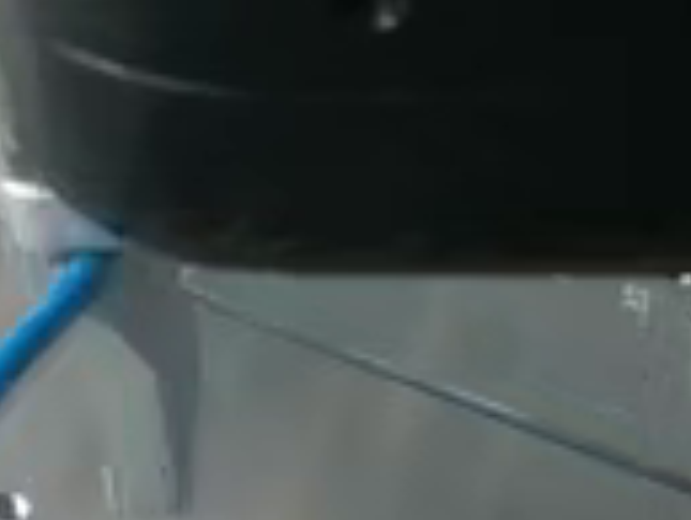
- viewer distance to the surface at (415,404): 13.0 in
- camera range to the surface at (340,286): 13.8 in
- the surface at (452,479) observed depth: 12.4 in
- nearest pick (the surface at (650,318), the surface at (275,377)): The surface at (275,377)
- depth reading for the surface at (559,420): 13.4 in
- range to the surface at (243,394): 12.4 in
